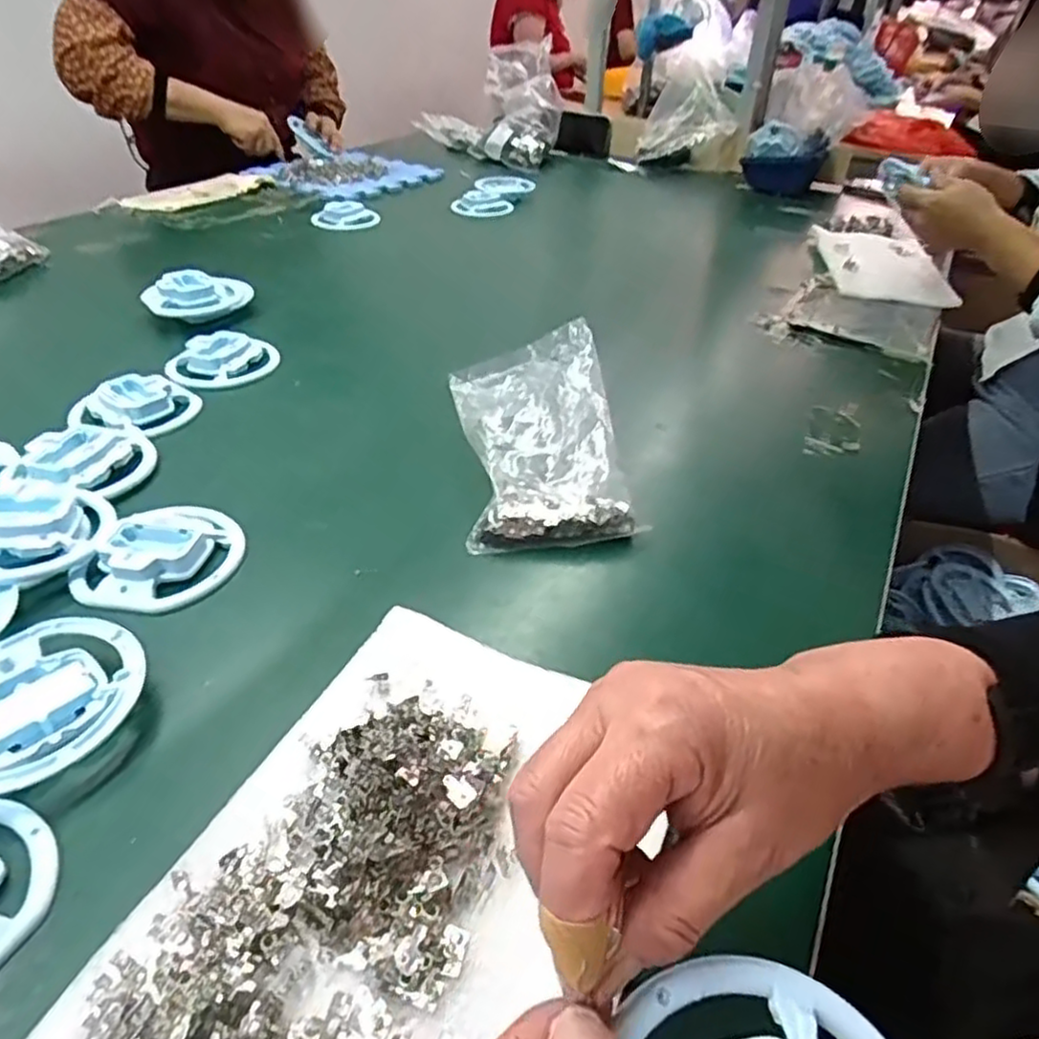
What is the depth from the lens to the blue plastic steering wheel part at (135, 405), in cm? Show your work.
Edges: (81, 398), (198, 415)
Physical size parallel to the image plane ≈ 10.3 cm
Apparent size = √((198 - 81)² + (415 - 398)²) = 118 px
Focal length ≈ 690 px
Depth = focal length × physical size / apparent size = 690 × 10.3 / 118 = 60.2 cm
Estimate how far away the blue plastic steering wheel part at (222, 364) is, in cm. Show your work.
Edges: (164, 373), (277, 349)
Physical size parallel to the image plane ≈ 11.3 cm
Apparent size = √((277 - 164)² + (373 - 349)²) = 116 px
Depth = focal length × physical size / apparent size = 690 × 11.3 / 116 = 67.2 cm
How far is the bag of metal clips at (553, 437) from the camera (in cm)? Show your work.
Edges: (568, 321), (607, 541)
Physical size parallel to the image plane ≈ 17.4 cm
Apparent size = √((607 - 568)² + (541 - 321)²) = 223 px
Depth = focal length × physical size / apparent size = 690 × 17.4 / 223 = 53.8 cm
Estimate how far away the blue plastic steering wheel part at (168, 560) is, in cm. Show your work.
Edges: (68, 583), (245, 540)
Physical size parallel to the image plane ≈ 11.9 cm
Apparent size = √((245 - 68)² + (583 - 540)²) = 182 px
Depth = focal length × physical size / apparent size = 690 × 11.9 / 182 = 45.1 cm
